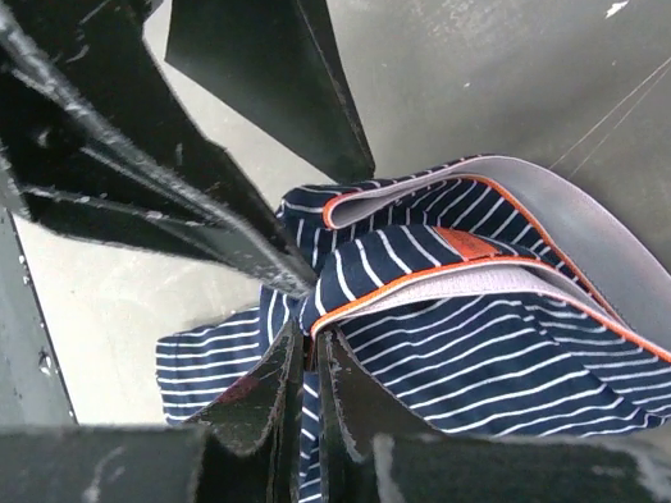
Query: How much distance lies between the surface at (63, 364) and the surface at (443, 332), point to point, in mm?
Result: Roughly 316 mm.
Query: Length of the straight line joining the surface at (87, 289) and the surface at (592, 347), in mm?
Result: Roughly 314 mm.
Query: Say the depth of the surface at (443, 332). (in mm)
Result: Roughly 174 mm.
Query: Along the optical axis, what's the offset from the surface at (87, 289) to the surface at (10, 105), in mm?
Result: Roughly -254 mm.
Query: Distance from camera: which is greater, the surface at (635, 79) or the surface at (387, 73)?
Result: The surface at (387, 73).
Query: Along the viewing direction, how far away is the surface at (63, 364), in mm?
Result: Roughly 369 mm.
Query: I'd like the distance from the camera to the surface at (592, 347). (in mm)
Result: Roughly 157 mm.
